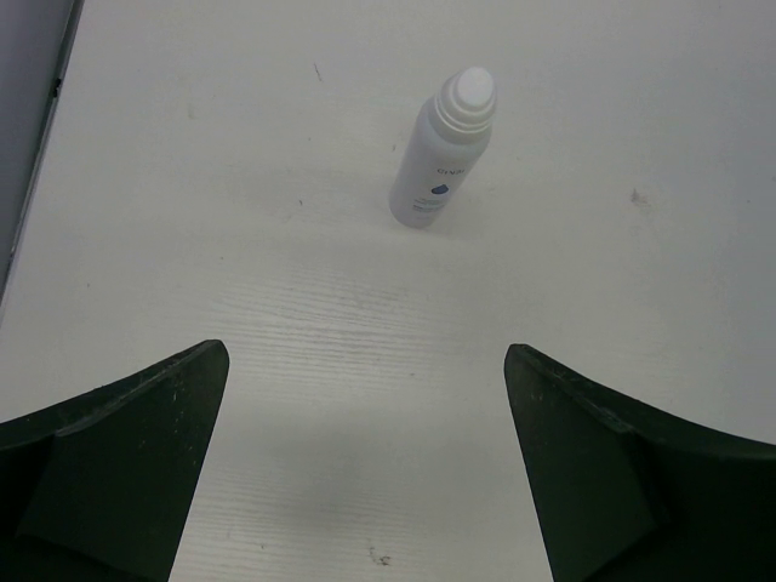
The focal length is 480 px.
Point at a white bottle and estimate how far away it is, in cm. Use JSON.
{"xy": [451, 133], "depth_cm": 24.7}
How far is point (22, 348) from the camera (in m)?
0.326
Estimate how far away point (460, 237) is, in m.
0.381
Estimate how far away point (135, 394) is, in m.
0.096
